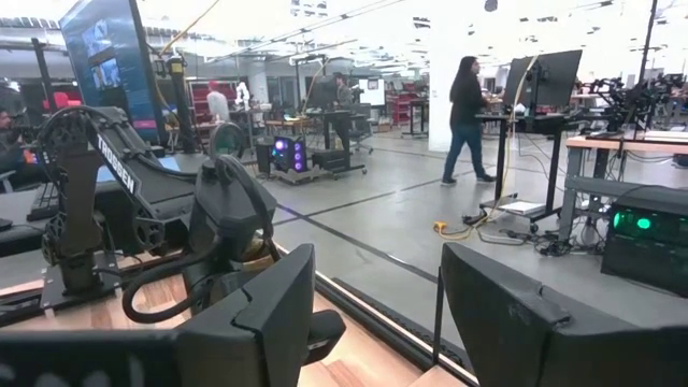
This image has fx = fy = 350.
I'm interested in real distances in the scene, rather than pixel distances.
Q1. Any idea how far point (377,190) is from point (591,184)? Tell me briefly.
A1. About 2.08 metres.

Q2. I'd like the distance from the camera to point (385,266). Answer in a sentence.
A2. Point (385,266) sits about 2.33 metres away.

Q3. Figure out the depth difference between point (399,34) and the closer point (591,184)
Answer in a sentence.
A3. It's 3.10 metres farther away.

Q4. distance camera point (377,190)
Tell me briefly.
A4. 3.93 metres or so.

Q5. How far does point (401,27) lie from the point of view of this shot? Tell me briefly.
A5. 5.31 metres.

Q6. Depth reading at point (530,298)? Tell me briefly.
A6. 0.07 metres, roughly.

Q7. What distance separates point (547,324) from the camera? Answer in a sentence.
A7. It's 0.06 metres away.

